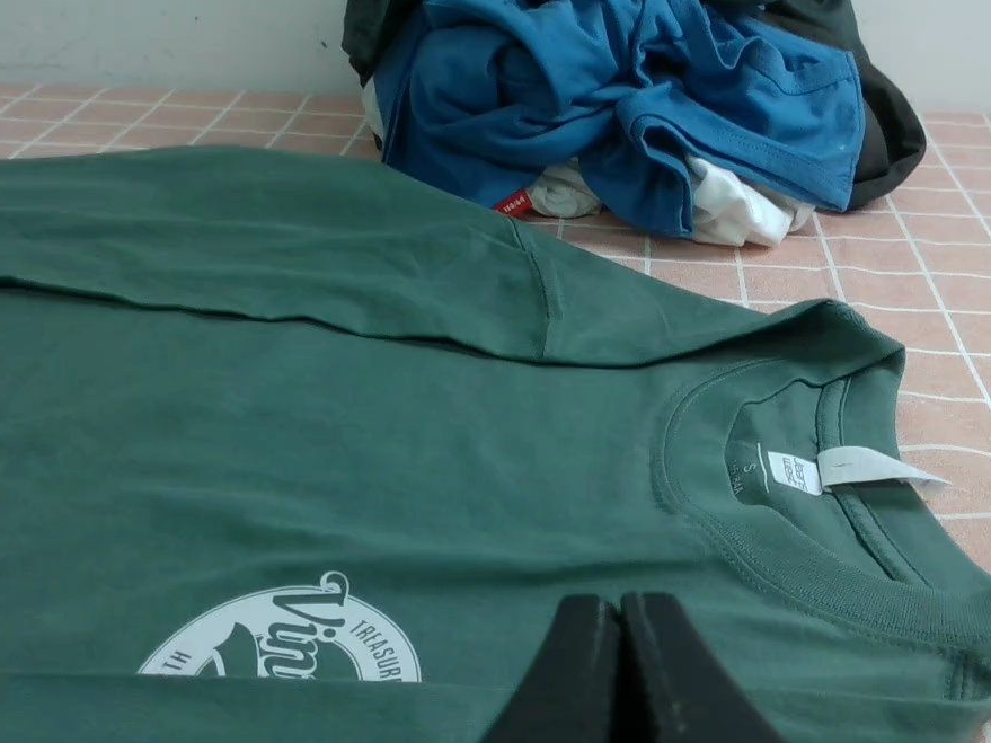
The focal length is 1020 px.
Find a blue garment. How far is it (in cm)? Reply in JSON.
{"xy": [622, 79], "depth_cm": 53.3}
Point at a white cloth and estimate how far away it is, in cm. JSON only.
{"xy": [748, 214], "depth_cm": 52.5}
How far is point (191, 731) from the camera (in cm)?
27.5
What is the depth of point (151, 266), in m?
0.478
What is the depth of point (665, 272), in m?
0.518
